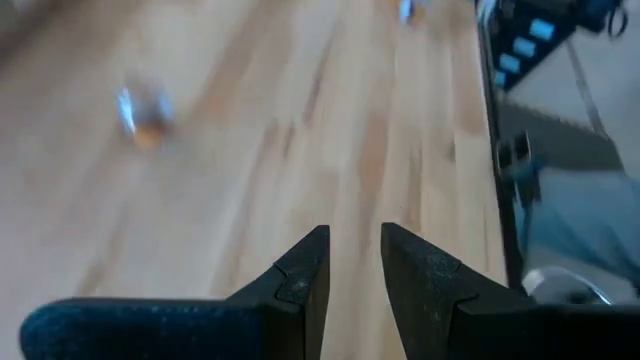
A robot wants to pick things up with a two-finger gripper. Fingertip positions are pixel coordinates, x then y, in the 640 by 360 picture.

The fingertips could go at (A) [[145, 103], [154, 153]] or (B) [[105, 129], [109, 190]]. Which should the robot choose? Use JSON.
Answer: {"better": "A", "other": "misses"}

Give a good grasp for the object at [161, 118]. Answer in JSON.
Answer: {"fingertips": [[110, 128], [184, 122]]}

